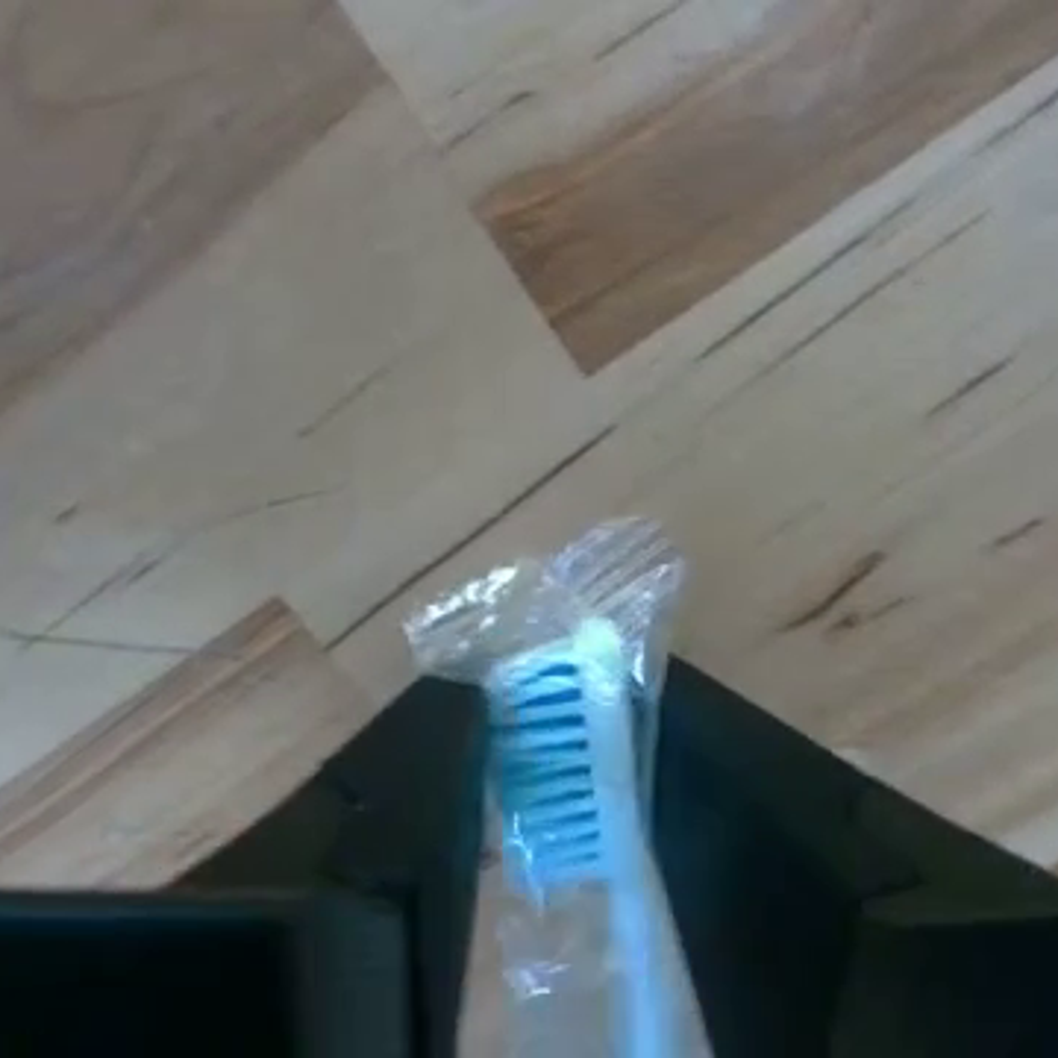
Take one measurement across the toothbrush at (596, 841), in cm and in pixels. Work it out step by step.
True size ≈ 1.2 cm
Edge pixels: (522, 852), (642, 835)
Size in pixels = √((642 - 522)² + (852 - 835)²) = 121 px
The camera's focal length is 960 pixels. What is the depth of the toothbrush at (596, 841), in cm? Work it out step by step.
Distance = focal length · true size / size in pixels = 960 · 1.2 / 121 = 9.5 cm
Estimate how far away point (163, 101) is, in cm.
7.7
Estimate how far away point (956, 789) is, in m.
0.103
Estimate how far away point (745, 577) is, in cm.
9.3
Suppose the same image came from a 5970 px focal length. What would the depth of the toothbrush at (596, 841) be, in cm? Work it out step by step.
Distance = focal length · true size / size in pixels = 5970 · 1.2 / 121 = 59.2 cm
